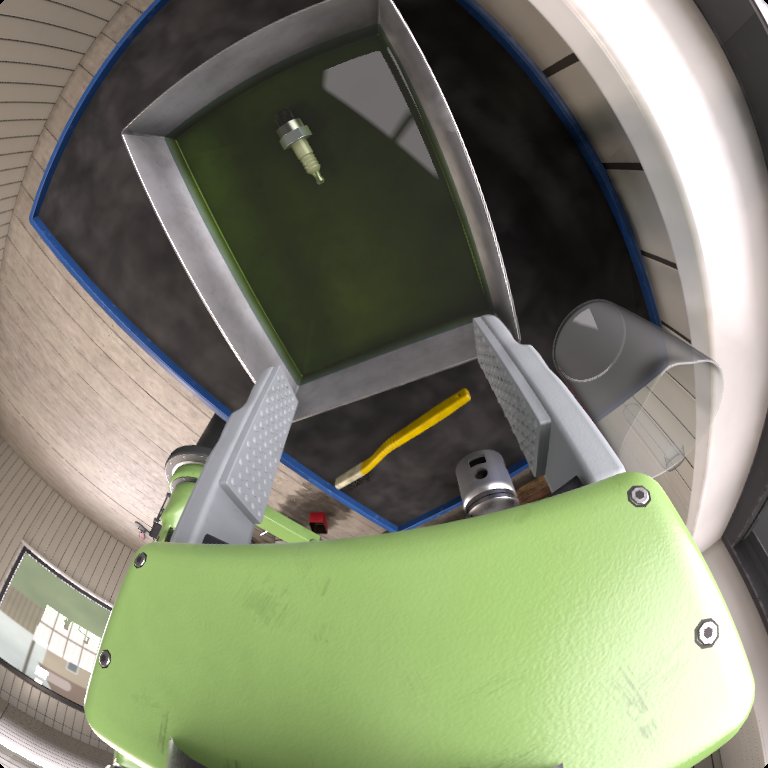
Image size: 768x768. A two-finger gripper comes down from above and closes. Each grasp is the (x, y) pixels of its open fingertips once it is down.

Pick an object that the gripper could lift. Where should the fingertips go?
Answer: [[382, 432], [402, 446]]

